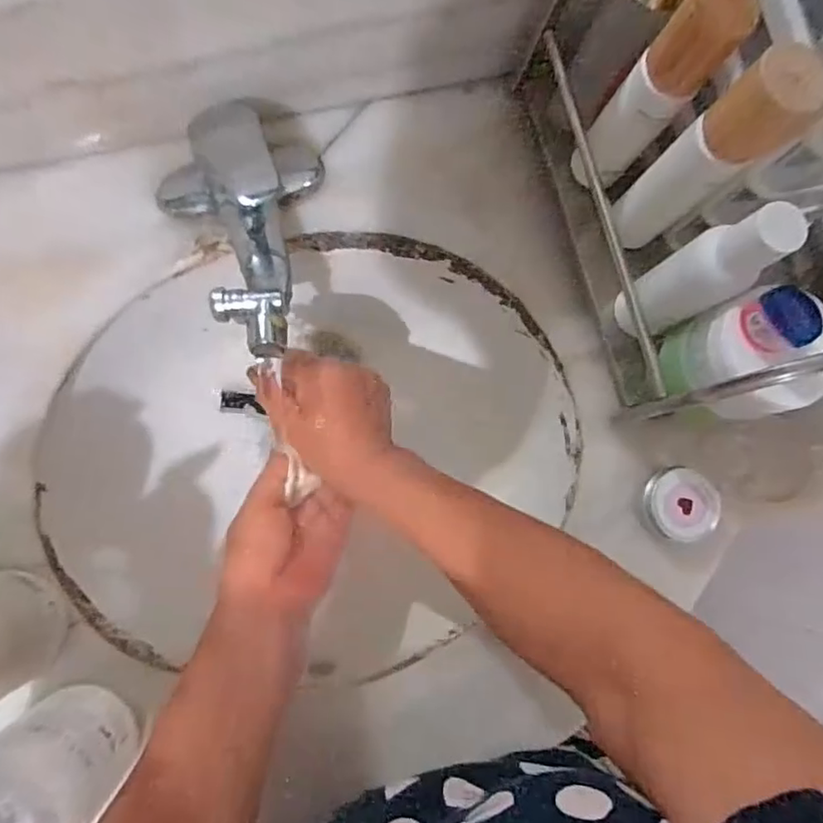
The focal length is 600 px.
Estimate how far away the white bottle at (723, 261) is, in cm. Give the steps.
Edges: (620, 329), (801, 209)
Real size: about 13.8 cm
Size in the image = sqrt((801 - 620)^2 + (329 - 209)^2) = 217 px
Distance = focal length * real size / size in the image = 600 * 13.8 / 217 = 38.2 cm
